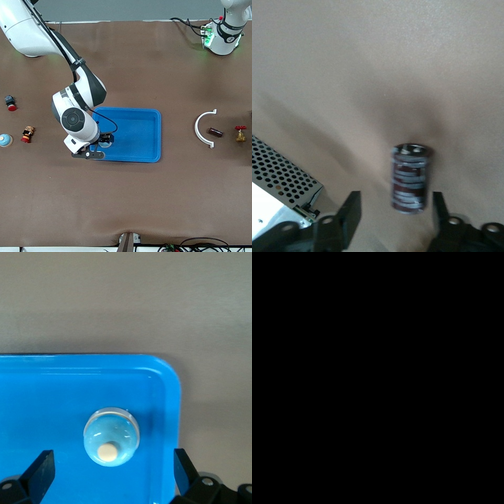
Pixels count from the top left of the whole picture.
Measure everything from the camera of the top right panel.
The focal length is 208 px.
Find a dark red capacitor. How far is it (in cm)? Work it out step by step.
Position in the image: (410, 178)
Opposite edges: (411, 213), (412, 143)
Span in the image = sqrt((412 - 411)**2 + (213 - 143)**2) = 70 px
True span ~ 5.2 cm
Depth = focal length * true span / span in the image = 208 * 5.2 / 70 = 15.5 cm
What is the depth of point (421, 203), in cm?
15.4
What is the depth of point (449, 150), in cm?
16.3
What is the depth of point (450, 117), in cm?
15.5
